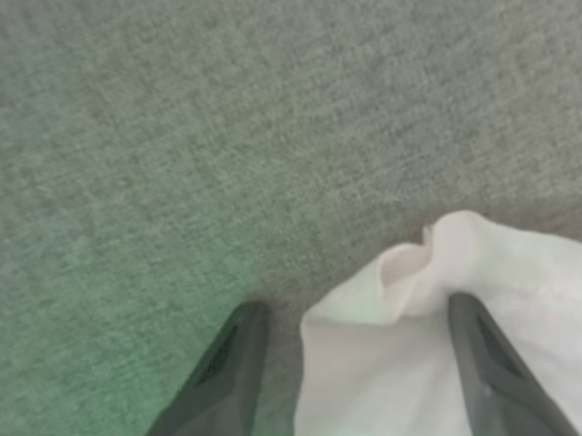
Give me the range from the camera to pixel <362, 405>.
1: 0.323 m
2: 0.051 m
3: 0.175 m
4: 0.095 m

4

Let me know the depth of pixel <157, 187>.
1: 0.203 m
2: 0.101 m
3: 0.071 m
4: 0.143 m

2

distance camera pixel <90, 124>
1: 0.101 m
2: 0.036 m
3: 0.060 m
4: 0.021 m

1

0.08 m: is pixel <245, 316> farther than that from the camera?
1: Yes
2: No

1

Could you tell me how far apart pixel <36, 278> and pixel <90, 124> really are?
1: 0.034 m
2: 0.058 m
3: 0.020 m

1

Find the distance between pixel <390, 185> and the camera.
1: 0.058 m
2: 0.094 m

2

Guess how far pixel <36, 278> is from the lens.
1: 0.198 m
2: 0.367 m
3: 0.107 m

3

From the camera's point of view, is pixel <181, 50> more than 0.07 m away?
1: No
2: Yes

2

